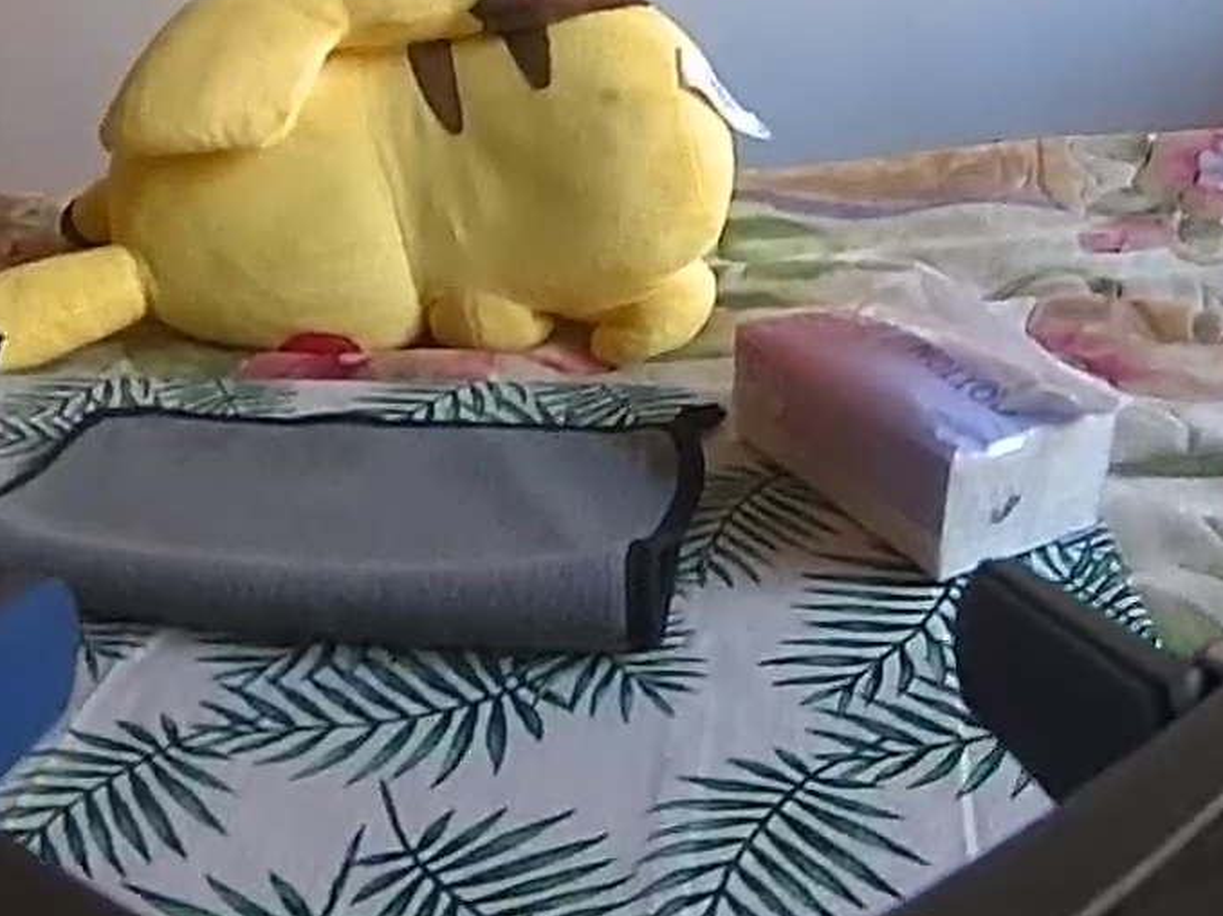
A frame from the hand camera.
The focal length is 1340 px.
<question>Reading the scene left to right like a line of text, which comes first, the yellow plush toy or the pink tissue pack?</question>
<answer>The yellow plush toy.</answer>
<question>If a robot cleared objects in order of distance from the camera, farthest first, would the yellow plush toy be cleared before the pink tissue pack?</question>
<answer>Yes.</answer>
<question>If the photo is revealed on screen with a downward wipe, which of the pink tissue pack or the yellow plush toy shows up first?</question>
<answer>The yellow plush toy.</answer>
<question>Moving the yellow plush toy and the pink tissue pack only sideways so that one eclipses the other as seen from the camera, which does the eclipsing, the yellow plush toy or the pink tissue pack?</question>
<answer>The pink tissue pack.</answer>
<question>If the aim is to nudge the pink tissue pack so it ends up nearer the yellow plush toy, should the gripper contact the pink tissue pack on its right or left side from the camera's perspective?</question>
<answer>Right.</answer>
<question>If the picture were mirrored top-to-bottom, would the pink tissue pack then sit nearer the bottom edge than the yellow plush toy?</question>
<answer>No.</answer>
